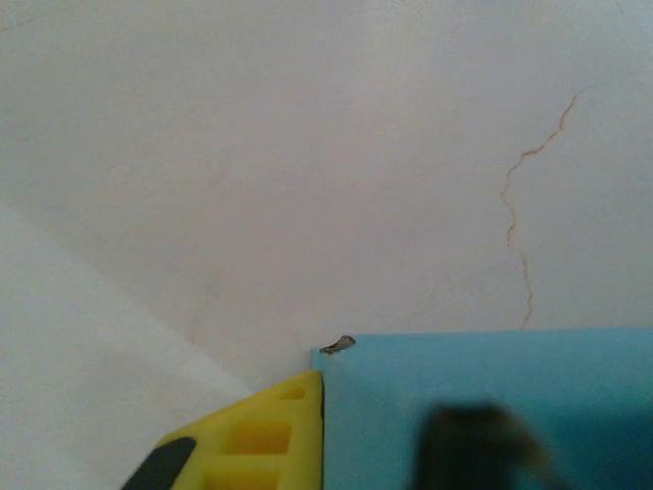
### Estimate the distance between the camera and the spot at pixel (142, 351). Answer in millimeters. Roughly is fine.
Around 135 mm

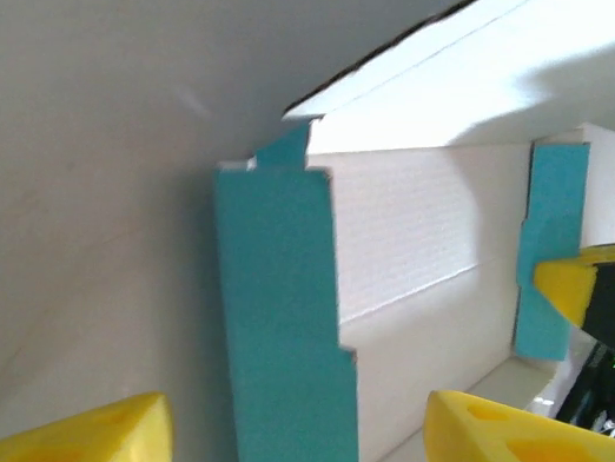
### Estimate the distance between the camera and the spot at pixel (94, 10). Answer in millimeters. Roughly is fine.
Around 103 mm

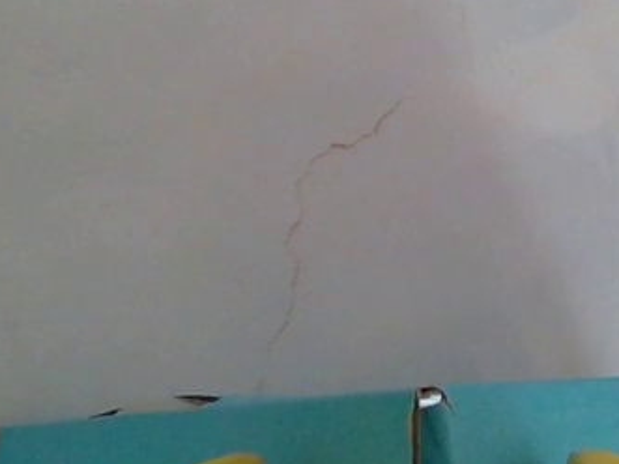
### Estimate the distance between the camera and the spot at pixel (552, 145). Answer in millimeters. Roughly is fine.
Around 379 mm

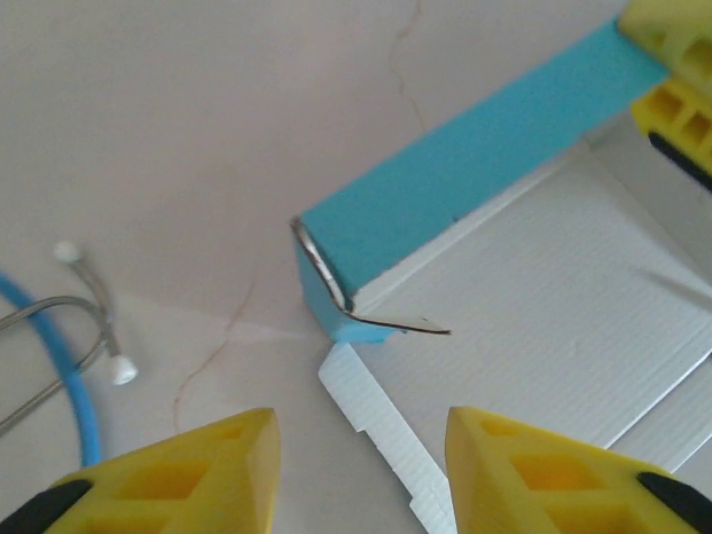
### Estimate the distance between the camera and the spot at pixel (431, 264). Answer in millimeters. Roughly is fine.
Around 254 mm

